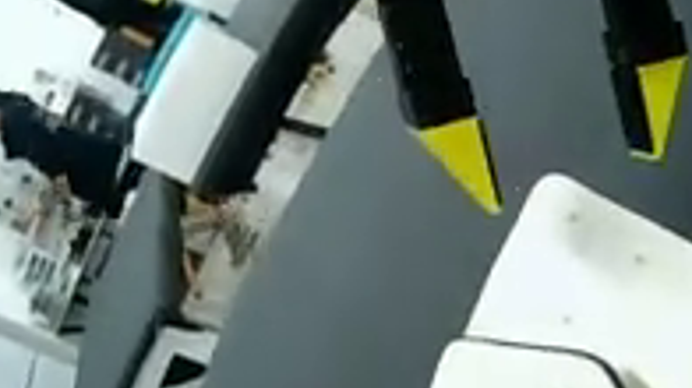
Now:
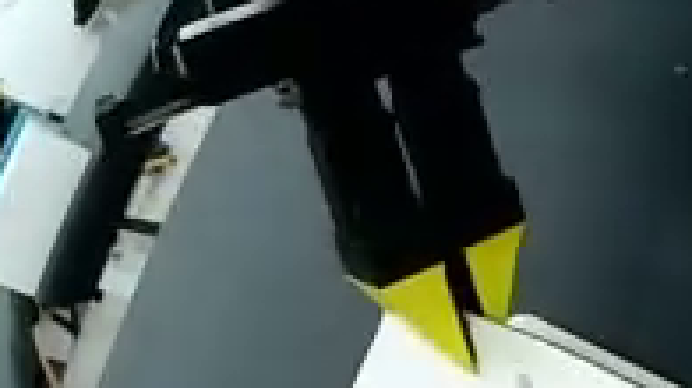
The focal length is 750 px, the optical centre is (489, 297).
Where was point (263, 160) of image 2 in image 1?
hidden
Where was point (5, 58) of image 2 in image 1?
out of view
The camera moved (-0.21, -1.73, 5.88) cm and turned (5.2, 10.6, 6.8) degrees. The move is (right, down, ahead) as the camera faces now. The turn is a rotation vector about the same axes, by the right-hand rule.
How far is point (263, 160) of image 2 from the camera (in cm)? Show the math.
Match in image 1: hidden, so can't triangulate
Depth by eye ≈ 56.1 cm
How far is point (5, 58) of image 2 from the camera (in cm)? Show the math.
Match in image 1: out of view, so can't triangulate
Depth by eye ≈ 444.2 cm
